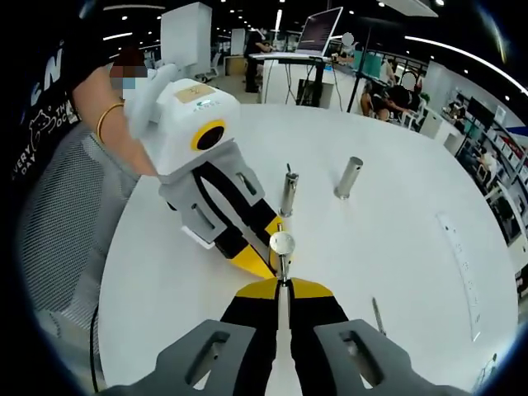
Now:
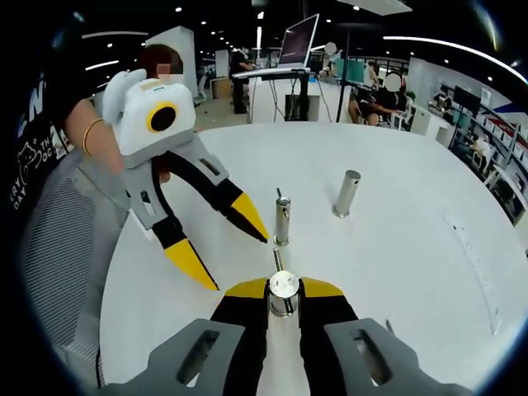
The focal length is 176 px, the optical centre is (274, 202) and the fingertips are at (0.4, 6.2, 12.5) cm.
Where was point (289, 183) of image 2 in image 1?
[296, 162]
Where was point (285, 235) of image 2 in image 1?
[289, 206]
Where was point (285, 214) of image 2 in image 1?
[293, 186]
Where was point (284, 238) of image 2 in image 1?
[288, 209]
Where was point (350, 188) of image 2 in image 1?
[352, 173]
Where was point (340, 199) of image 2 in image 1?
[342, 182]
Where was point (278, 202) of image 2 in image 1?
[288, 175]
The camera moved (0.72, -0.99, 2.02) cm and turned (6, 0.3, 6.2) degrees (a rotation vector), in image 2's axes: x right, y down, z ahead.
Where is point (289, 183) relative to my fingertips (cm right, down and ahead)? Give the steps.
Same point in image 1: (296, 162)
Lens distortion: small
With the camera's turn undone = (296, 162) rotated by (-6, -0.3, -6.2) degrees = (291, 179)
Disparity in y = 179 − 183 = -4 px, too small to triangulate
Depth by eye ≈ 28.5 cm
Right of the camera = (x − centre x) × depth / focal length = (289 − 274) × 28.5 / 176 = 2.4 cm
Down from the camera = (y − centre y) × depth / focal length = (183 − 202) × 28.5 / 176 = -3.1 cm
Offset = (right, down, depth) − fingertips = (2.4, -3.1, 28.5) − (0.4, 6.2, 12.5) = (2.0, -9.3, 16.0) cm
Between the fingers? no
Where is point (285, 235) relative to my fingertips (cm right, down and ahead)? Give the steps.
Same point in image 1: (289, 206)
Lens distortion: small
With the camera's turn undone = (289, 206) rotated by (-6, -0.3, -6.2) degrees = (290, 223)
Disparity in y = 223 − 235 = -12 px
Pixels from centre = 223 − 202 = 21 px
Depth = (focal length × move down − pixels from centre × move ahead) / disparity = (176 × (-0.99) − 21 × 2.02) / (-12) = (-174.24 − 42.42) / (-12) = -216.66 / (-12) = 18.1 cm
Right of the camera = (x − centre x) × depth / focal length = (285 − 274) × 18.1 / 176 = 1.1 cm
Down from the camera = (y − centre y) × depth / focal length = (235 − 202) × 18.1 / 176 = 3.4 cm
Offset = (right, down, depth) − fingertips = (1.1, 3.4, 18.1) − (0.4, 6.2, 12.5) = (0.7, -2.8, 5.6) cm
Between the fingers? no
